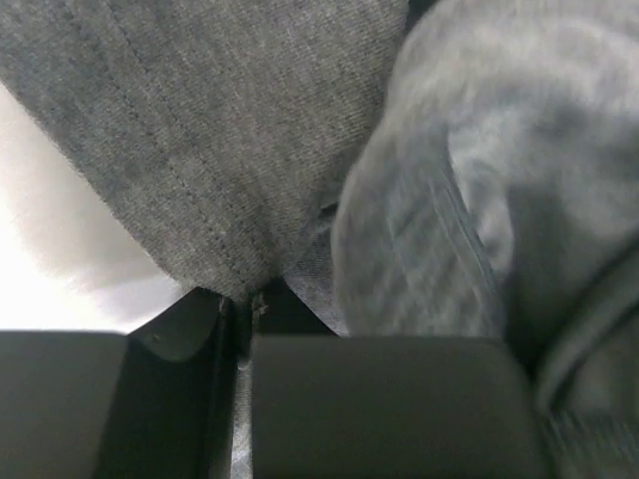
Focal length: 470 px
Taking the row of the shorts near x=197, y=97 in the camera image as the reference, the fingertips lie below it.
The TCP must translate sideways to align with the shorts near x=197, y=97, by 10 millimeters left.
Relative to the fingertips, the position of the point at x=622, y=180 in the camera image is higher.
